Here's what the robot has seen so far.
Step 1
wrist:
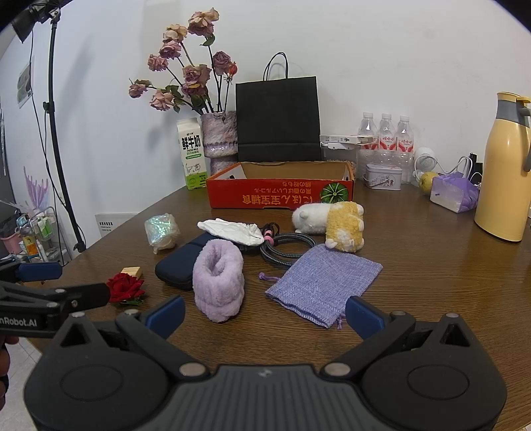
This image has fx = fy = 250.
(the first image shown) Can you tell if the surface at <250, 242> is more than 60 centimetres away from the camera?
No
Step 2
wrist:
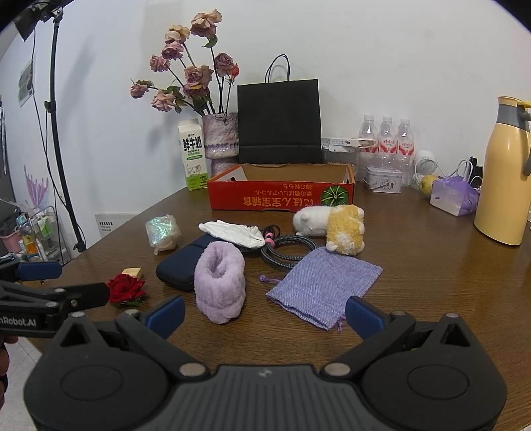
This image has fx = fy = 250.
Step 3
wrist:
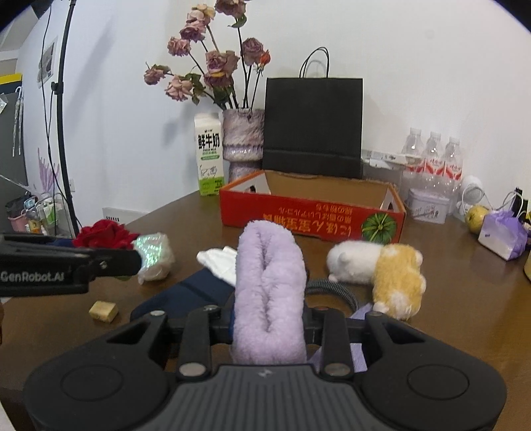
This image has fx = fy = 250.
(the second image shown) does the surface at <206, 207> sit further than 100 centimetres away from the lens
No
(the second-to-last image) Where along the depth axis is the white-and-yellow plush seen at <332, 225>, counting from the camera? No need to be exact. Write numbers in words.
Thirty-five centimetres
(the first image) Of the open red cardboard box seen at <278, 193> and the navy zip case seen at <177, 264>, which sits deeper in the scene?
The open red cardboard box
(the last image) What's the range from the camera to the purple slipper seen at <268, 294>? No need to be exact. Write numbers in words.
Eleven centimetres
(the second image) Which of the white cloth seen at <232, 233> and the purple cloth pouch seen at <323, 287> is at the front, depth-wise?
The purple cloth pouch
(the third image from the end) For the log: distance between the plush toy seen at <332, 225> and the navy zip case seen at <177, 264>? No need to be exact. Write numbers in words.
Twenty-two centimetres
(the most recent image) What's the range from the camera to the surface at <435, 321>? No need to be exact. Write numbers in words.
Twenty-two centimetres
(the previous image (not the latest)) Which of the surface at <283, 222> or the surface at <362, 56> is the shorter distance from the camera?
The surface at <283, 222>
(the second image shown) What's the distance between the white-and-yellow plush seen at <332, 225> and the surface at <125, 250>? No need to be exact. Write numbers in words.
Thirty-eight centimetres
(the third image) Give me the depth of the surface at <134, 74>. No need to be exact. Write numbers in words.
Seventy-five centimetres
